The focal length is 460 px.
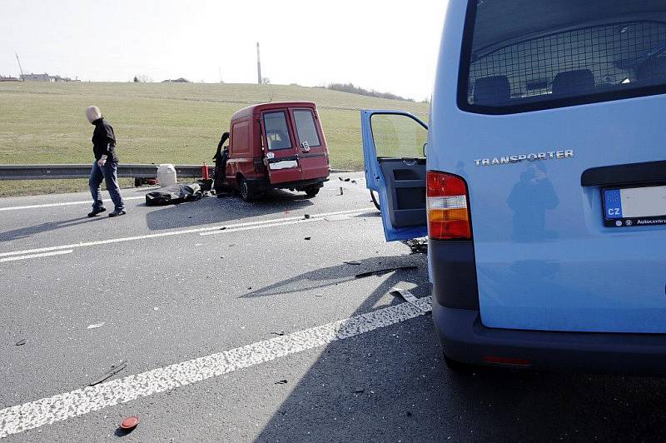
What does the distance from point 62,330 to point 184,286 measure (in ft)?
3.75

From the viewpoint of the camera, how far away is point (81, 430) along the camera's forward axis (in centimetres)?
230

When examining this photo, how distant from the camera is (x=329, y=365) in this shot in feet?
9.29

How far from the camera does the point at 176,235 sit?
656cm

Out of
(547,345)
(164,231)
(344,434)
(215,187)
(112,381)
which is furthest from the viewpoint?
(215,187)

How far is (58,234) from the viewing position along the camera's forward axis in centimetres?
675

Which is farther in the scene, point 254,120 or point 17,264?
point 254,120

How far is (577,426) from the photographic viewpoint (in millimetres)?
2137

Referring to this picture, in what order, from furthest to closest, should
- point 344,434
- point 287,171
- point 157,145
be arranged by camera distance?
point 157,145
point 287,171
point 344,434

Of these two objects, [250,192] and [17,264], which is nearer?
[17,264]

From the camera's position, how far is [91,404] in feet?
8.28

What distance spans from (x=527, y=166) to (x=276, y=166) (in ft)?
24.1

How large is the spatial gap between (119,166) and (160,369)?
35.7 ft

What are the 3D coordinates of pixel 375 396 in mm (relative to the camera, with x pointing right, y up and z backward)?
(233, -951, -2488)

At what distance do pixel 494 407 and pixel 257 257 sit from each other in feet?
11.6

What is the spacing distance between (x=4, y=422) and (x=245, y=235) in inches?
167

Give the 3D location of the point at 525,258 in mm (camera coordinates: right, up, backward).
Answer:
(784, -151, -1865)

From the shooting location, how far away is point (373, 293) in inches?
160

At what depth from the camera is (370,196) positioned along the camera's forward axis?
364 inches

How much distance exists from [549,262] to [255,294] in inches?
113

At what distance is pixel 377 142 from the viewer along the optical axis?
14.7 feet

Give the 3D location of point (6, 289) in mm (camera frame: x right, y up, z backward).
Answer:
(-3225, -670, -4523)

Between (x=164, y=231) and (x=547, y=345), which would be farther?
(x=164, y=231)
